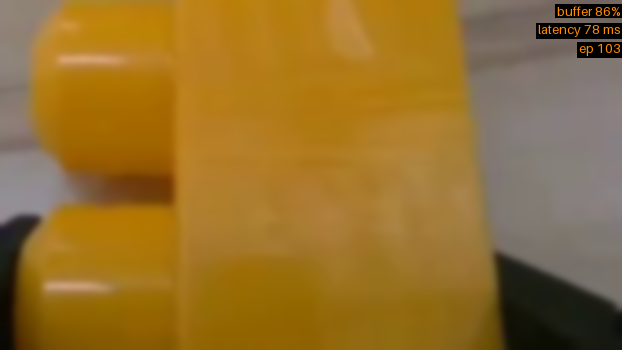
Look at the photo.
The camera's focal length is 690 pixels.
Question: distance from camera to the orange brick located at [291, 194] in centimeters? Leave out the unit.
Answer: 8.6

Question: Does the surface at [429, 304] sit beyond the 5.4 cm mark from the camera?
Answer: Yes

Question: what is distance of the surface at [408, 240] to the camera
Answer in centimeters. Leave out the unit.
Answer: 8.7

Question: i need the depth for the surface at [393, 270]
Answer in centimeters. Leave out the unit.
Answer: 8.6

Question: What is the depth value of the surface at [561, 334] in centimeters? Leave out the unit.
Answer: 7.8

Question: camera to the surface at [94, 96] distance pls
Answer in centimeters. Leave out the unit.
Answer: 9.3

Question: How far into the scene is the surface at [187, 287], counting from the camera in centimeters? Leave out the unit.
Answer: 8.1

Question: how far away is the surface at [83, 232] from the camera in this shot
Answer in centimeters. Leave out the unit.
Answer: 8.5

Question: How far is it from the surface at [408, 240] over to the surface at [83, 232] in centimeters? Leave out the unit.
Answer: 4.0

